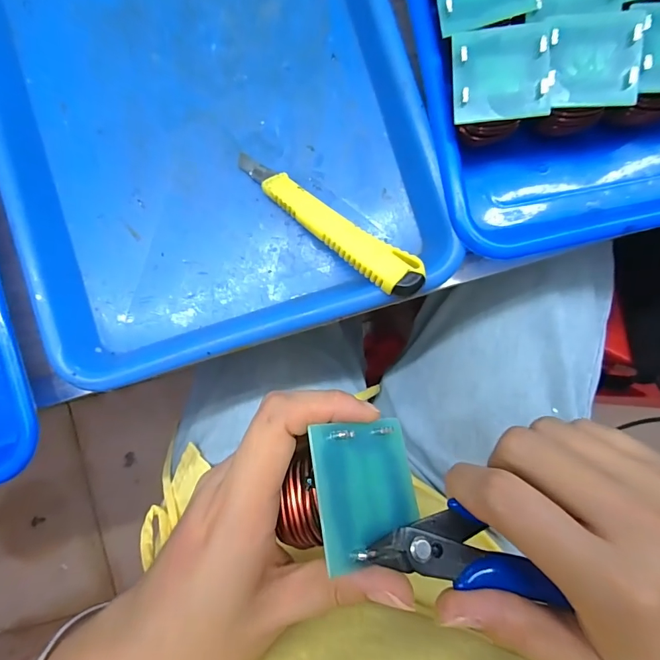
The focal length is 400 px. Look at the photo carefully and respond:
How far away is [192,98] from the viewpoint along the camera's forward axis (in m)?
0.259

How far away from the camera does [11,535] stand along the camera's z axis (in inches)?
41.67

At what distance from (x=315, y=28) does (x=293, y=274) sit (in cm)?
15.9

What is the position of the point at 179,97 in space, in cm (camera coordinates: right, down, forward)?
(-9.8, -15.1, 25.9)

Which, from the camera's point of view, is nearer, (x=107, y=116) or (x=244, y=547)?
(x=244, y=547)

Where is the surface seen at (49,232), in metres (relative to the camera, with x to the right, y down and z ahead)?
(-0.170, -0.059, 0.242)

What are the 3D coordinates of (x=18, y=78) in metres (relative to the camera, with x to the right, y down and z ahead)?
(-0.200, -0.161, 0.254)

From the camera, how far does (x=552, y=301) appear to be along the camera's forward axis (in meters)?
0.300

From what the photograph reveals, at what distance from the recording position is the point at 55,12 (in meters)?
0.260

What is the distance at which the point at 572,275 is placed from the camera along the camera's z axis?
302 millimetres

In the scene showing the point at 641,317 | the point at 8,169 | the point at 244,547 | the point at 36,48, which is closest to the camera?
the point at 244,547

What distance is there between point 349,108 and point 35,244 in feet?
0.678

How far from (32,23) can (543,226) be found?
0.352 meters

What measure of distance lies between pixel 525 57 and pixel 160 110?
0.217m

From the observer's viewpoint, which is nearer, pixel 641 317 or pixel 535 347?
pixel 535 347

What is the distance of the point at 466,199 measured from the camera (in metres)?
0.241

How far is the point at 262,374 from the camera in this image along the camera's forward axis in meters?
0.376

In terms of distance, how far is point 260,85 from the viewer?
25.8cm

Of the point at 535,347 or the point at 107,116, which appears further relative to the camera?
the point at 535,347

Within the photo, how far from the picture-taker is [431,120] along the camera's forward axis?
0.735ft

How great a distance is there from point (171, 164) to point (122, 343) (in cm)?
12.0

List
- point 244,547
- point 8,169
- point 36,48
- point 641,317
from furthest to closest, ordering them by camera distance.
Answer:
point 641,317 > point 36,48 > point 8,169 > point 244,547

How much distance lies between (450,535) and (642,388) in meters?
0.588
